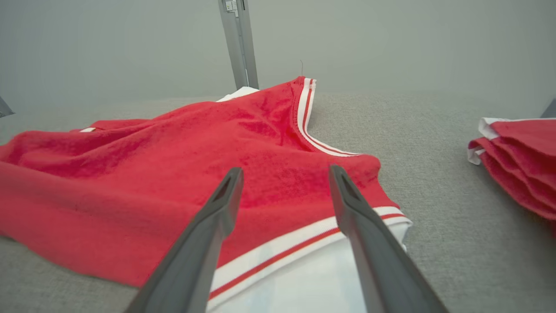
Query: Tell me the distance from the camera to the point at (498, 130).
Result: About 18.1 cm
Query: From where this photo was taken, how far away is the point at (142, 13)?
Result: About 57.2 cm
Query: How much distance separates the camera from the point at (153, 65)?
Result: About 65.9 cm
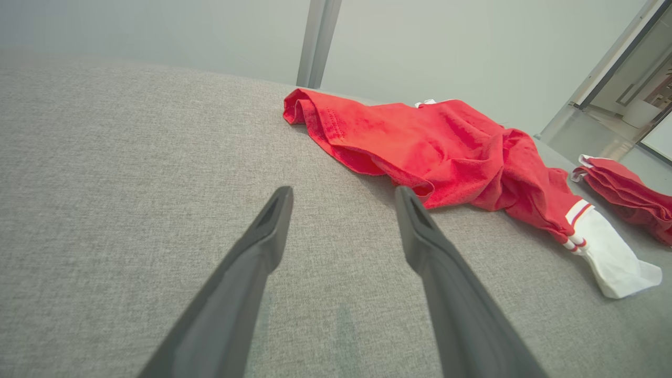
Query: Tell me the distance from the camera to the point at (397, 275).
Result: About 17.3 cm
Query: From where this photo was taken, how far away is the point at (388, 150)?
Result: About 23.6 cm
Query: How much distance separates the camera from the point at (91, 313)?
Result: About 11.2 cm
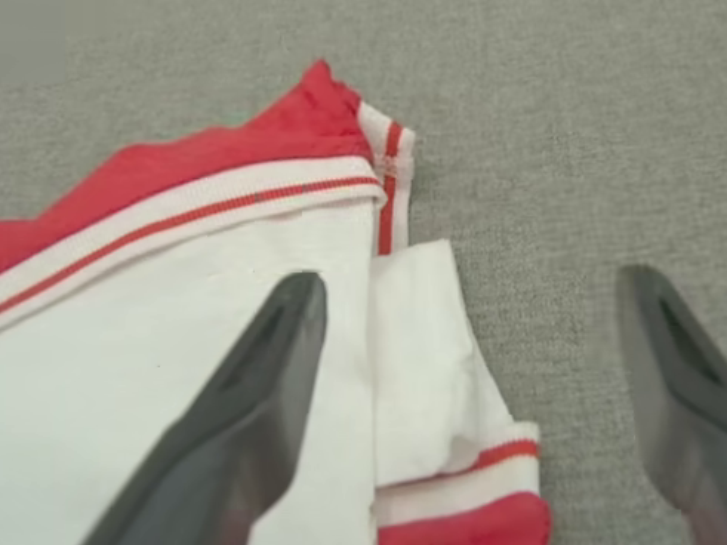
Query: Tell me the distance from the camera to the point at (131, 376).
Result: About 16.4 cm
Query: From where this photo was taken, how far away is the point at (0, 430)?
Result: About 16.0 cm
Query: How much distance separates the camera from the point at (181, 188)?
Result: About 18.9 cm
